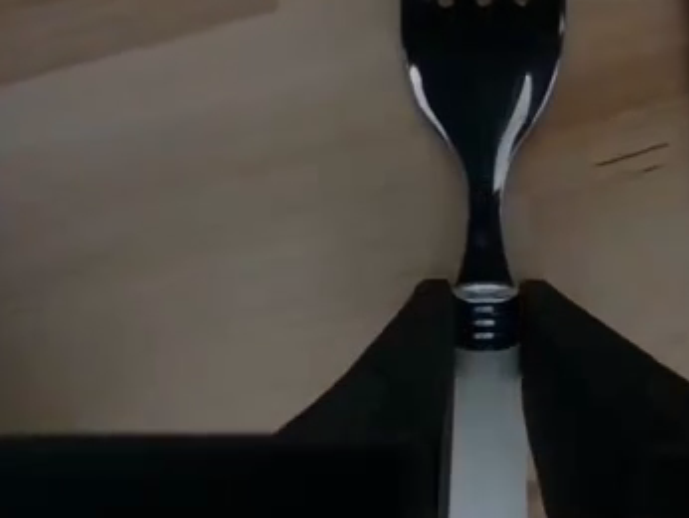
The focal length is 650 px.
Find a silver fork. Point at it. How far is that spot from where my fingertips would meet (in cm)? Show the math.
Where the fingertips would meet: at (494, 315), depth ≈ 11.0 cm
Silver fork: at (480, 44), depth ≈ 8.5 cm
Ahead = object depth − fingertip depth = 8.5 − 11.0 = -2.5 cm
Right of the fingertips ≈ -0.4 cm
Down from the fingertips ≈ -4.0 cm
Distance = √(ahead² + right² + down²) = √((-2.5)² + (-0.4)² + (-4.0)²) = 4.7 cm
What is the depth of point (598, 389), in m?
0.07
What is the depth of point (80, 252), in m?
0.10
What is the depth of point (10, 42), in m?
0.09
